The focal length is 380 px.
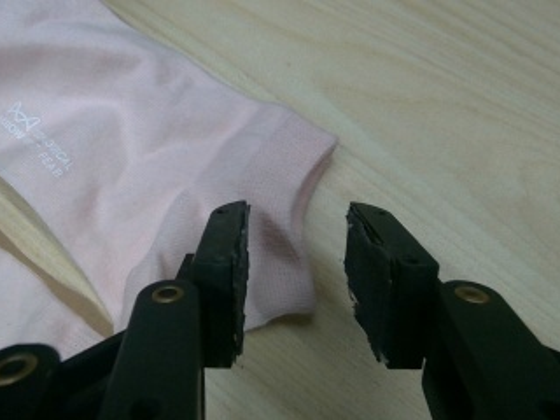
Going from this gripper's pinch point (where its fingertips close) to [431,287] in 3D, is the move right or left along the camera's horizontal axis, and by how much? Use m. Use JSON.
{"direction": "right", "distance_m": 0.024}

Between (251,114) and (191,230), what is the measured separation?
55 millimetres

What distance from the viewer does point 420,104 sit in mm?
142

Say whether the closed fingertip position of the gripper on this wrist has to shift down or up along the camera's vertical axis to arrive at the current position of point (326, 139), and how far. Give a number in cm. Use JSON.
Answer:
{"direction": "up", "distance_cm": 3.2}

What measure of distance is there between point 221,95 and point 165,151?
30 mm

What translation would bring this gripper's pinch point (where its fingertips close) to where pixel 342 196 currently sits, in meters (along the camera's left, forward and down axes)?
(-0.017, 0.019, -0.011)

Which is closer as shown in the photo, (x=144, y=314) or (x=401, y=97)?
(x=144, y=314)

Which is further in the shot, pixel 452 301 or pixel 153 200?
pixel 153 200

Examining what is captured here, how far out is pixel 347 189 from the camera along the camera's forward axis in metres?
0.132

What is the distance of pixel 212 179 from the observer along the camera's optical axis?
12.6cm

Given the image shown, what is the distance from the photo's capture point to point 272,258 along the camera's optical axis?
0.409 ft

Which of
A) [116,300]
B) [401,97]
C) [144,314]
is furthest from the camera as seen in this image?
[401,97]

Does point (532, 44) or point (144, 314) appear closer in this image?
point (144, 314)

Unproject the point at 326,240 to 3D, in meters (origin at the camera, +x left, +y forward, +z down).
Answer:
(-0.015, 0.127, 0.010)

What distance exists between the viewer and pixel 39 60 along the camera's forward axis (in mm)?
145

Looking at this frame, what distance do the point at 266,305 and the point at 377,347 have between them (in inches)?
1.84

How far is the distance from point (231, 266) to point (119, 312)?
0.060m

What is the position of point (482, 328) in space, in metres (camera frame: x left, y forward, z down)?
(-0.032, 0.062, 0.019)

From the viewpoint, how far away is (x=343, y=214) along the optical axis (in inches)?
5.11

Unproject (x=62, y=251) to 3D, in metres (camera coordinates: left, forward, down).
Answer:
(0.073, 0.124, 0.014)

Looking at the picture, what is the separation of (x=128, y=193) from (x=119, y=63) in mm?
54

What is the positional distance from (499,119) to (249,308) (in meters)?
0.112

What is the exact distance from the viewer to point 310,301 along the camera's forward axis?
12.1 centimetres

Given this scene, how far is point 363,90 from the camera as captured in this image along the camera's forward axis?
0.471 feet

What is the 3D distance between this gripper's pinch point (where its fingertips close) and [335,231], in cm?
2.1

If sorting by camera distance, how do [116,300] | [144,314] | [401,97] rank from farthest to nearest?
[401,97]
[116,300]
[144,314]

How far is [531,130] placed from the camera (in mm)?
140
